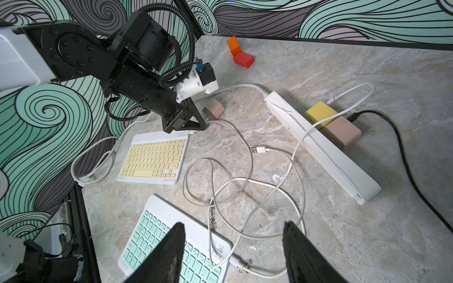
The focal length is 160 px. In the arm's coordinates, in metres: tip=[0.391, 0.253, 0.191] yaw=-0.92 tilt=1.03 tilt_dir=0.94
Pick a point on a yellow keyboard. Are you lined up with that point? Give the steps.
Yellow keyboard: pixel (155, 157)
Where the gripper would land if it went straight down: (284, 233)
Gap right in the picture ≈ -0.331 m
Gap up in the picture ≈ 0.173 m
Picture right, in the arm's axes = (cos(yaw), sin(yaw)) = (cos(-0.92), sin(-0.92)) = (0.606, -0.796)
Picture up, in the arm's axes = (-sin(yaw), cos(yaw)) = (0.796, 0.606)
Move = gap right × picture right + gap up × picture up = -0.331 × (0.606, -0.796) + 0.173 × (0.796, 0.606) = (-0.063, 0.368) m
Target = tip + move = (0.391, 0.253) + (-0.063, 0.368) = (0.328, 0.621) m
Distance to move = √((-0.063)² + 0.368²) = 0.373 m
Lined up (within 0.02 m)? 0.373 ≥ 0.02, so no
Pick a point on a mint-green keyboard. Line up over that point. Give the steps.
Mint-green keyboard: pixel (146, 228)
Where the gripper would land if it went straight down: (284, 233)
Gap right in the picture ≈ -0.302 m
Gap up in the picture ≈ 0.006 m
Picture right, in the arm's axes = (cos(yaw), sin(yaw)) = (cos(-0.92), sin(-0.92)) = (0.606, -0.796)
Picture up, in the arm's axes = (-sin(yaw), cos(yaw)) = (0.796, 0.606)
Move = gap right × picture right + gap up × picture up = -0.302 × (0.606, -0.796) + 0.006 × (0.796, 0.606) = (-0.178, 0.244) m
Target = tip + move = (0.391, 0.253) + (-0.178, 0.244) = (0.213, 0.497) m
Distance to move = √((-0.178)² + 0.244²) = 0.302 m
Lined up before moving (within 0.02 m)? 0.302 ≥ 0.02, so no
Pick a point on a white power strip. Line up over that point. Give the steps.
White power strip: pixel (319, 142)
Where the gripper would land if it went straight down: (284, 233)
Gap right in the picture ≈ 0.073 m
Gap up in the picture ≈ 0.113 m
Picture right, in the arm's axes = (cos(yaw), sin(yaw)) = (cos(-0.92), sin(-0.92)) = (0.606, -0.796)
Picture up, in the arm's axes = (-sin(yaw), cos(yaw)) = (0.796, 0.606)
Move = gap right × picture right + gap up × picture up = 0.073 × (0.606, -0.796) + 0.113 × (0.796, 0.606) = (0.134, 0.010) m
Target = tip + move = (0.391, 0.253) + (0.134, 0.010) = (0.525, 0.263) m
Distance to move = √(0.134² + 0.010²) = 0.134 m
Lined up before moving (within 0.02 m)? 0.134 ≥ 0.02, so no
